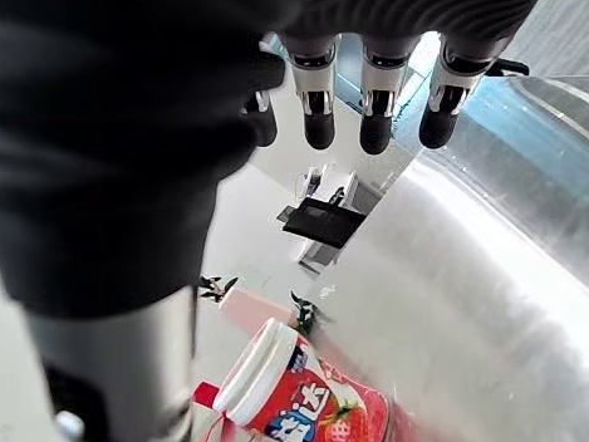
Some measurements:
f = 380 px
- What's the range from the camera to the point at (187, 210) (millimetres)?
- I'd say 62 mm.
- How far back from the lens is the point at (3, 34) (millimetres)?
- The camera is 46 mm from the point at (3, 34).
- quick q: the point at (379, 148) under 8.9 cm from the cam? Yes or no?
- No.
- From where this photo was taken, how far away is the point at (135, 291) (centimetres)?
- Somewhere near 6.4 cm.
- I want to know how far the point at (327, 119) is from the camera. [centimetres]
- I'd say 18.1 cm.
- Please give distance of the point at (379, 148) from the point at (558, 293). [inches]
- Around 6.6 in, point to point.
